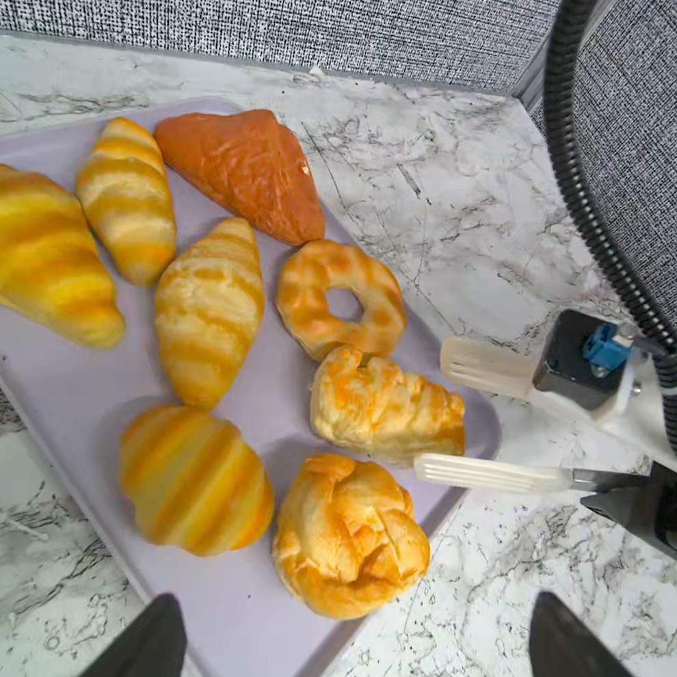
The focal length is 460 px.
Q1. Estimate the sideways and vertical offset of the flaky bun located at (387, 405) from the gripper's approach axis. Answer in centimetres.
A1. Move the gripper 2.5 centimetres right and 7.2 centimetres down.

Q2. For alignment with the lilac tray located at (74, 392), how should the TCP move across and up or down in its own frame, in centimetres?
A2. Go 16.1 centimetres left and 5.0 centimetres down.

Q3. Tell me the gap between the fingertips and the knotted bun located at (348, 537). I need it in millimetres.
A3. Close to 160 millimetres.

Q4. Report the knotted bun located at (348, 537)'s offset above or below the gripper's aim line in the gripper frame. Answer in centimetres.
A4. You'd move 10.6 centimetres down.

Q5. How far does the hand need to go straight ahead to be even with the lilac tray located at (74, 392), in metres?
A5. Approx. 0.172 metres.

